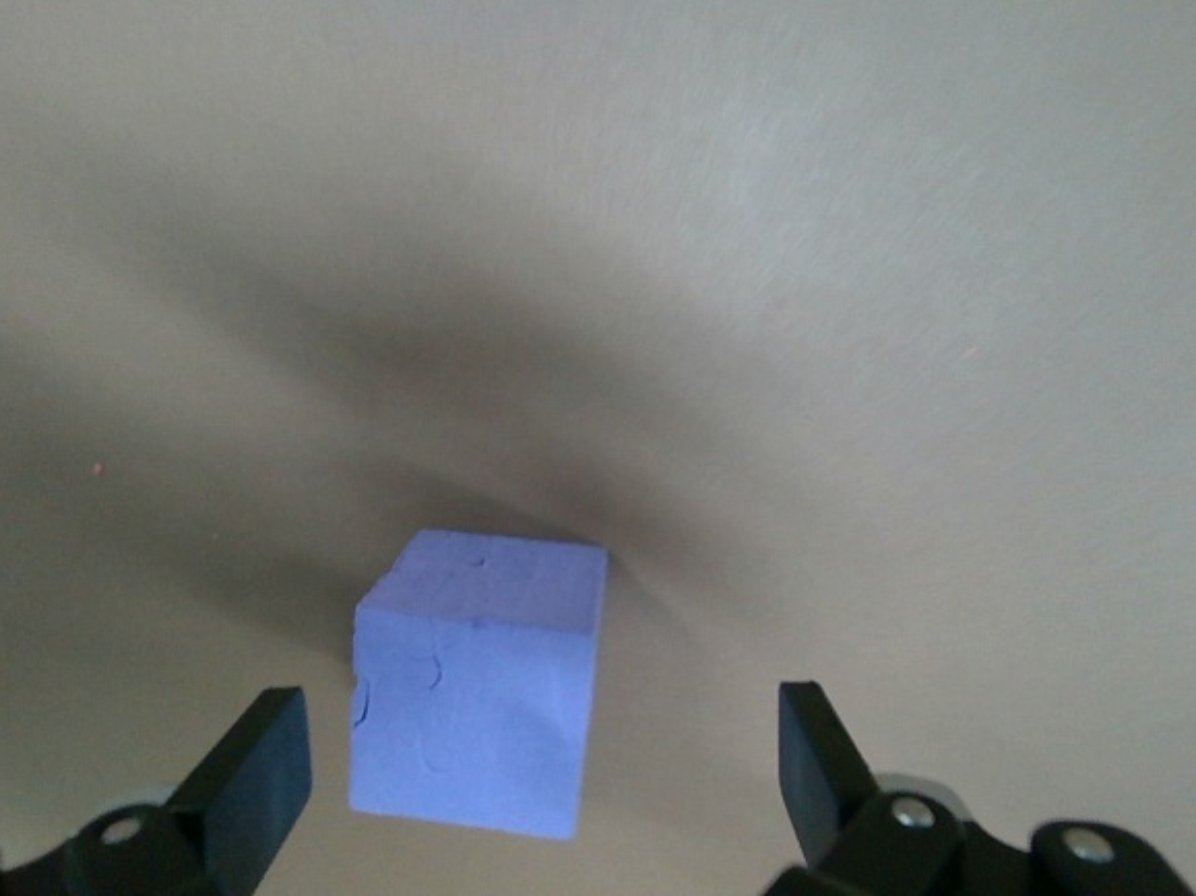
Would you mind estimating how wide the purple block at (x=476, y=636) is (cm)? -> 5.8 cm
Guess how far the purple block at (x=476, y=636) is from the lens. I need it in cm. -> 19.4 cm
